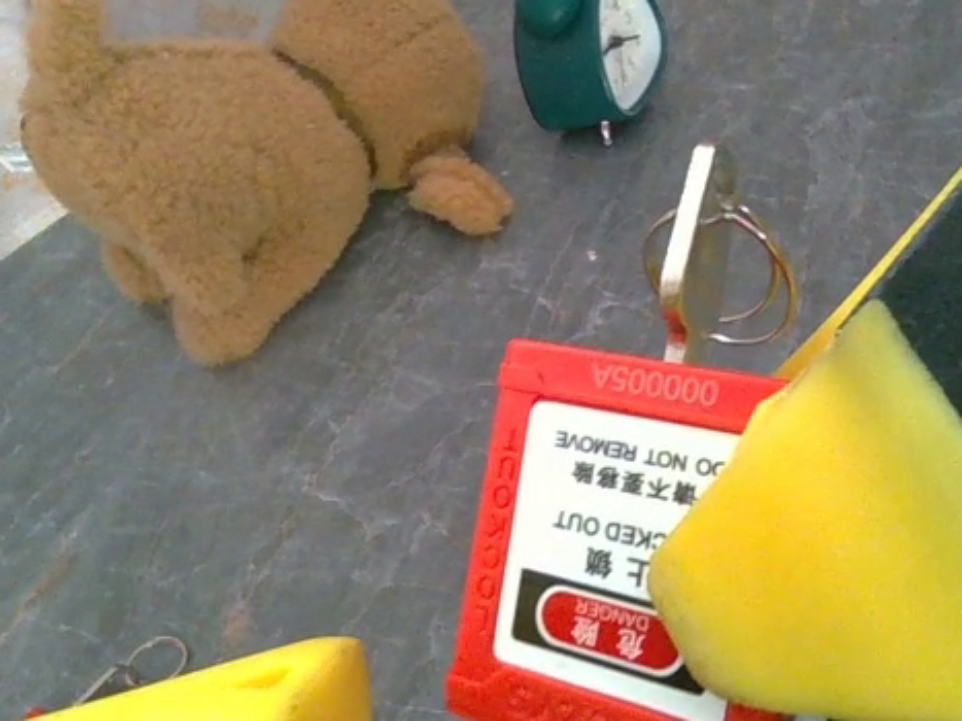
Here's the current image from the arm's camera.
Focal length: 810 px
Reading the image line by line, starting at the top like a page of text, which of the key at <695, 262> or the padlock at <588, 581> comes earlier?
[a] the padlock
[b] the key

b

If a curtain were drawn across the photo starting from the left edge, would the key at <695, 262> be hidden before the centre is?
[a] yes
[b] no

b

If the picture were flipped upside down, would the padlock at <588, 581> be above the key at <695, 262>?
[a] no
[b] yes

b

